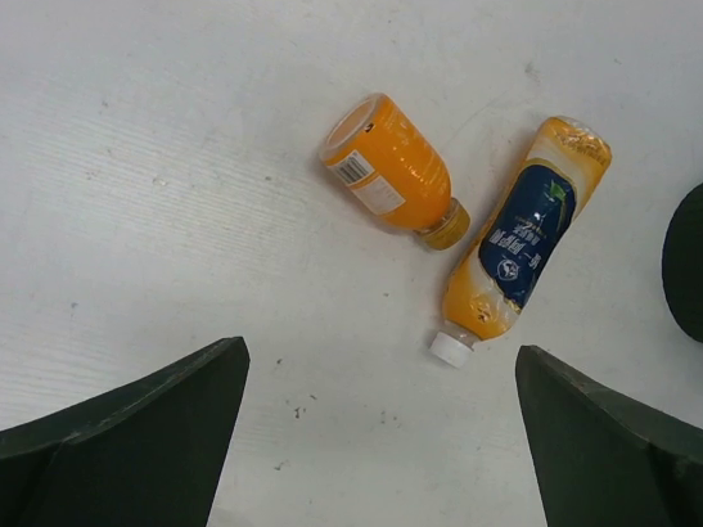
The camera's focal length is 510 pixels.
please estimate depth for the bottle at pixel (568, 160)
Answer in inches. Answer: 15.5 in
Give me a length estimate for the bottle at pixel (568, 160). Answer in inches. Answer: 8.5 in
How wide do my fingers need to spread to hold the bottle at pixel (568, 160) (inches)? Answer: 2.1 in
